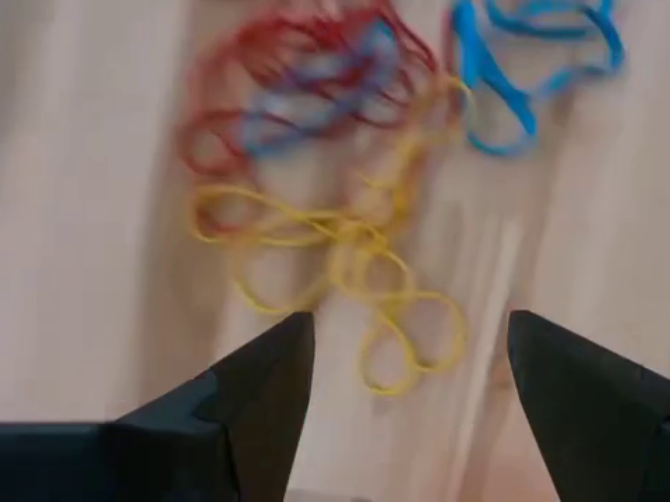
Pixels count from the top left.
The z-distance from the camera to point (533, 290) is 8.5 inches.
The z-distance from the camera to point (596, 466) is 2.7 inches.
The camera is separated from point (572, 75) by 8.2 inches.
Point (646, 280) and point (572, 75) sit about 4.4 inches from each other.
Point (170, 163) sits 8.3 inches from the camera.
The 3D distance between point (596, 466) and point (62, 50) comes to 9.6 inches.
